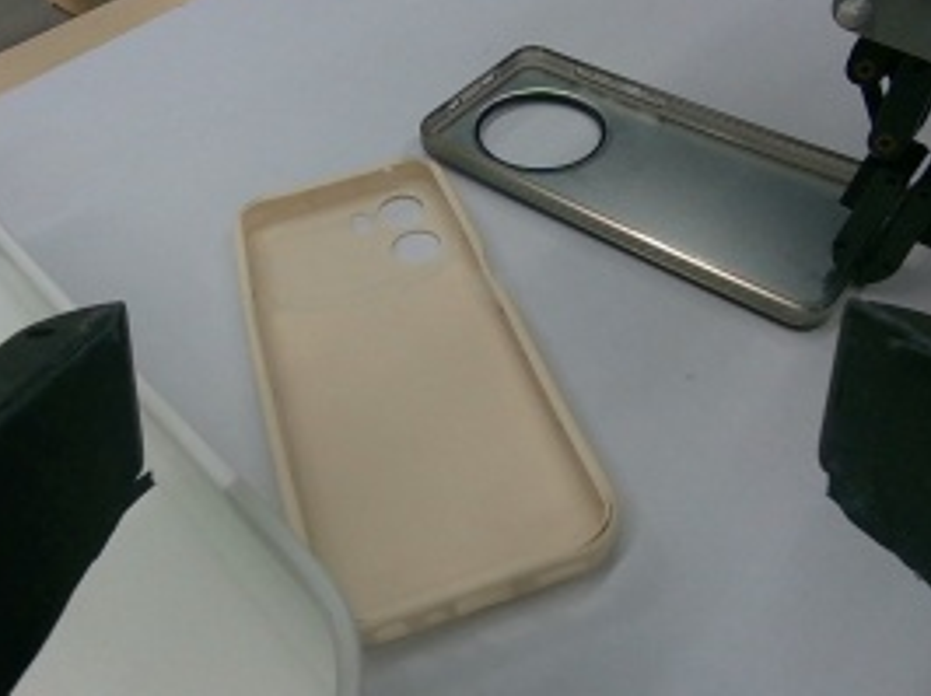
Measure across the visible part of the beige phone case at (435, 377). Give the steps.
Real size ≈ 8.5 cm
Endpoints: (279, 462), (522, 331)
Apparent size = √((522 - 279)² + (462 - 331)²) = 276 px
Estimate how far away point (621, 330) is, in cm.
24.1
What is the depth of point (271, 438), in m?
0.218
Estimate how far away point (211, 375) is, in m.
0.245
